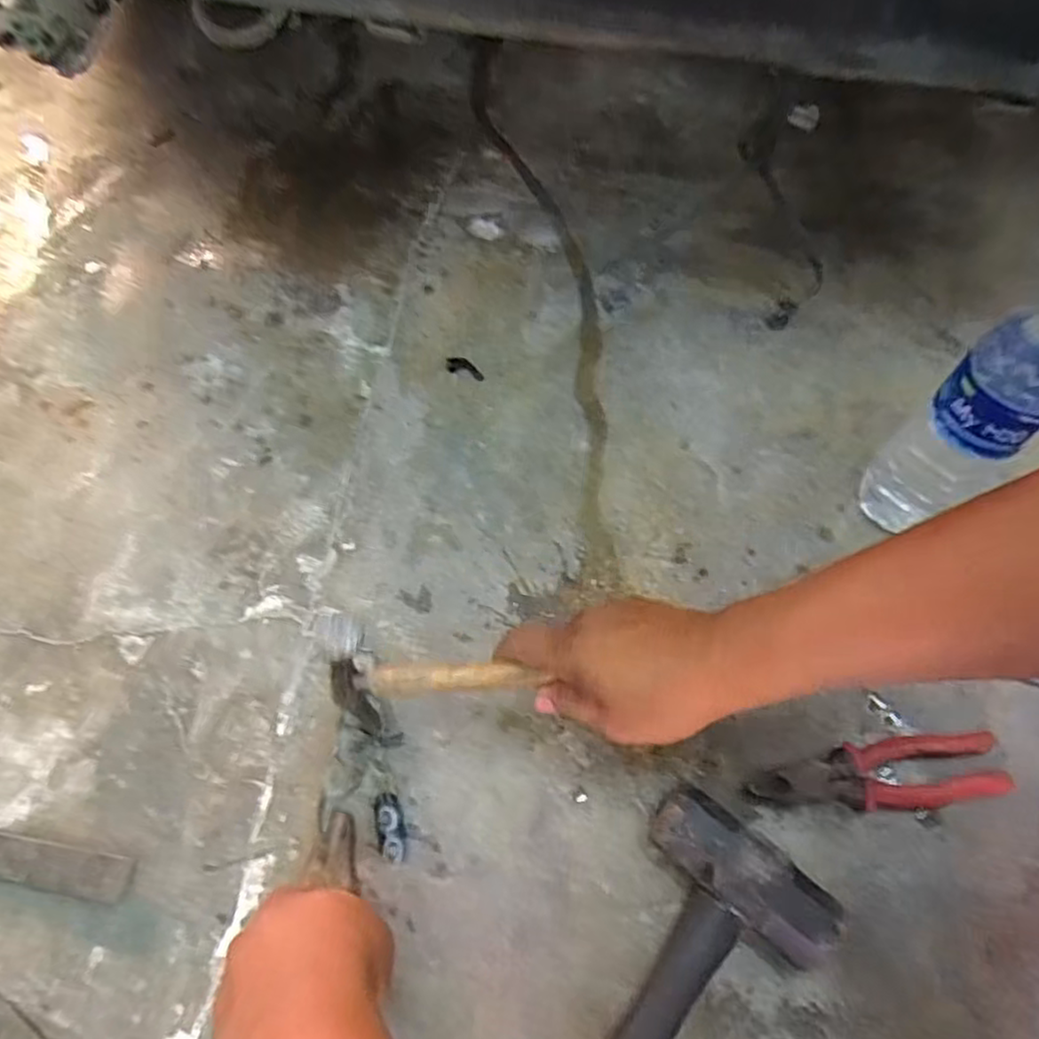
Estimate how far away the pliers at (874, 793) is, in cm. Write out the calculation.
Opposite edges: (742, 791), (1012, 779)
Physical span across the line of sight ≈ 20.7 cm
Span in pixels = √((1012 − 742)² + (791 − 779)²) = 270 px
Focal length ≈ 700 px
Depth = focal length × physical span ÷ span in pixels = 700 × 20.7 ÷ 270 = 53.7 cm
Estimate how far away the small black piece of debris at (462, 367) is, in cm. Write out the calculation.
Opposite edges: (445, 364), (483, 375)
Physical span across the line of sight ≈ 4.2 cm
Span in pixels = √((483 − 445)² + (375 − 364)²) = 40 px
Depth = focal length × physical span ÷ span in pixels = 700 × 4.2 ÷ 40 = 73.5 cm
